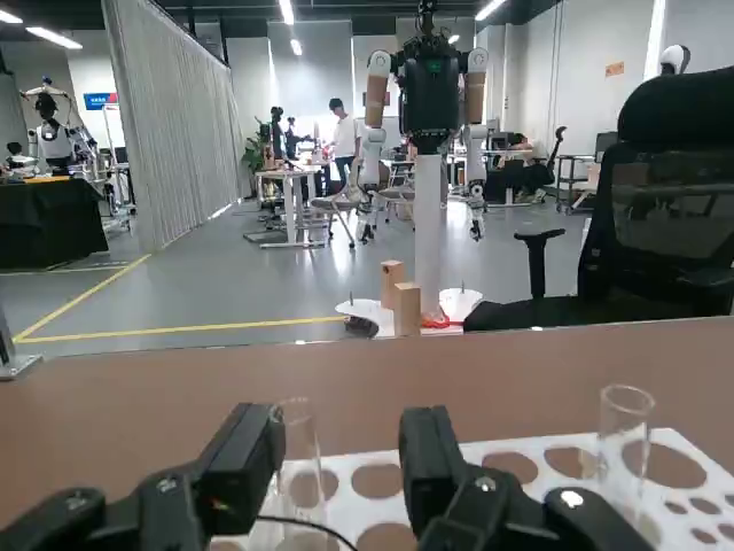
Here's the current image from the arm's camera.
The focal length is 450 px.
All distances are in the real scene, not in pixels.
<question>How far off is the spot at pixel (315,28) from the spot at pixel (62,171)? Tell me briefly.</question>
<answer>Best guess: 3.86 meters.</answer>
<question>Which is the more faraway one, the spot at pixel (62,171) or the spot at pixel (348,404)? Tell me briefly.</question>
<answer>The spot at pixel (62,171) is deeper.</answer>
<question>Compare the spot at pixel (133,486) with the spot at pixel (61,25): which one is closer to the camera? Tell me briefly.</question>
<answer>Should be the spot at pixel (133,486).</answer>
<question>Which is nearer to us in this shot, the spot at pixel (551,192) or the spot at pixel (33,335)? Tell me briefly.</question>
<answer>The spot at pixel (33,335) is closer.</answer>
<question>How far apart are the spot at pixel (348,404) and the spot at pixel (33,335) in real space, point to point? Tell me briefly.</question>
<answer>Looks like 2.90 meters.</answer>
